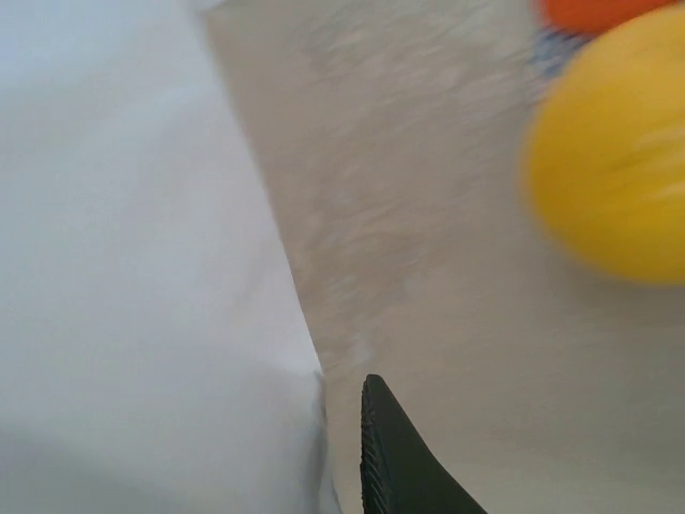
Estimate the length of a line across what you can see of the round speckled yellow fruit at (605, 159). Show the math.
True span ≈ 7.0 cm
Opposite edges: (605, 34), (605, 271)
Apparent span = 271 − 34 = 237 px
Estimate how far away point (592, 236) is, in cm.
12.1
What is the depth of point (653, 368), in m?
0.147
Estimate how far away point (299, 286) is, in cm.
25.2
